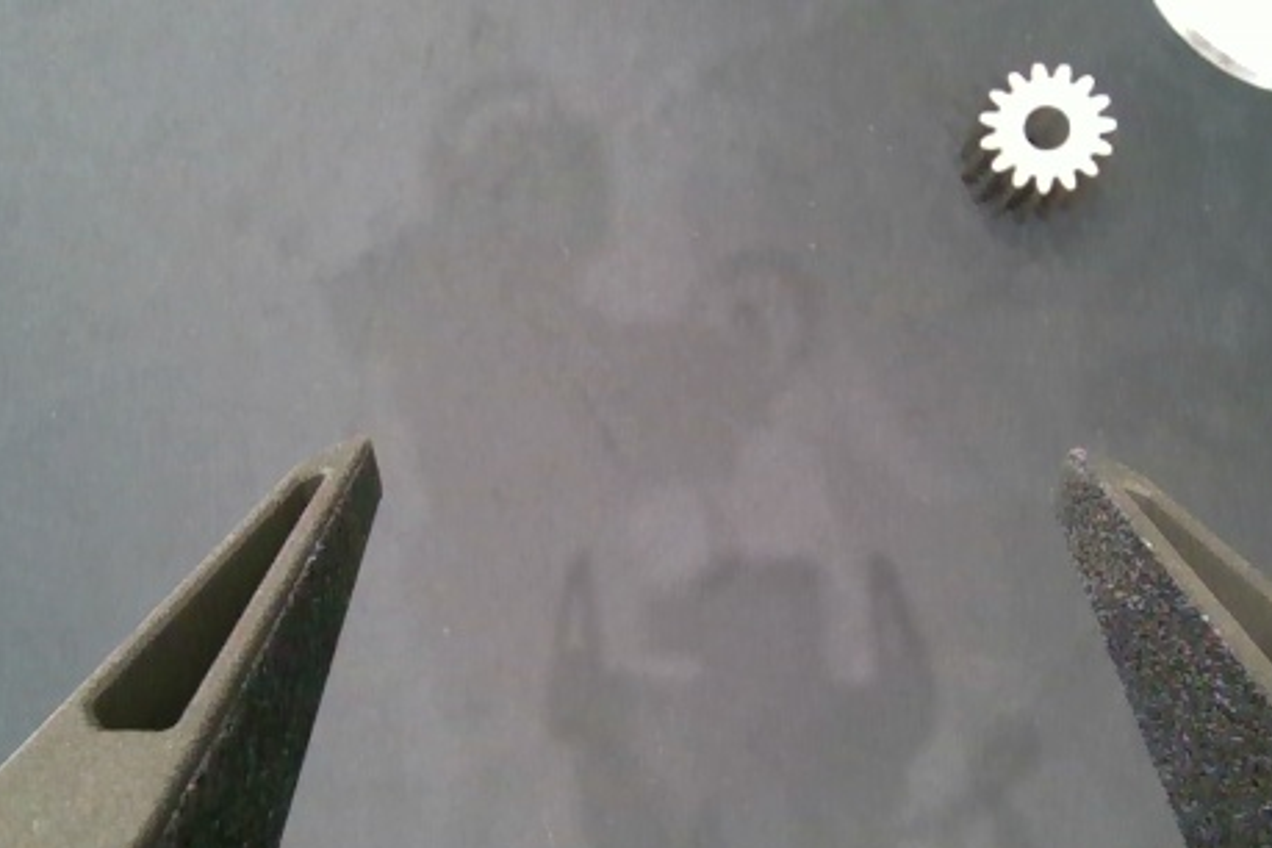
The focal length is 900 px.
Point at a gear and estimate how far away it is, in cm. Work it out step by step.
Position in the image: (1040, 148)
Edges: (983, 115), (1097, 159)
Span in the image = √((1097 - 983)² + (159 - 115)²) = 122 px
Real span ≈ 3.9 cm
Distance from the camera = focal length · real span / span in the image = 900 · 3.9 / 122 = 28.8 cm
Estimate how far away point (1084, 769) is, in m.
0.306
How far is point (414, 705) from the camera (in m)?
0.327
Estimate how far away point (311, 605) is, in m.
0.099
